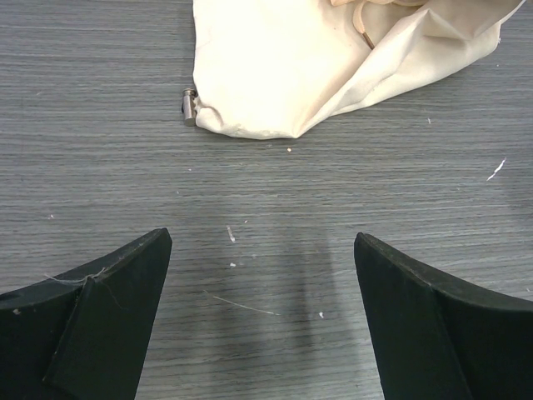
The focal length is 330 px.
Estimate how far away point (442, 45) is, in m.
0.222
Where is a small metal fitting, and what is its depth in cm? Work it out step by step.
Location: (189, 93)
Edges: (189, 88), (189, 126)
Apparent size = 126 - 88 = 38 px
Actual size ~ 2.4 cm
Depth = focal length * actual size / apparent size = 330 * 2.4 / 38 = 20.8 cm
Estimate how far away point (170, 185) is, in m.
0.193
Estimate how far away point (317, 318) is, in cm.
17.4
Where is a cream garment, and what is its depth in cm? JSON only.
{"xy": [281, 66], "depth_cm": 20.6}
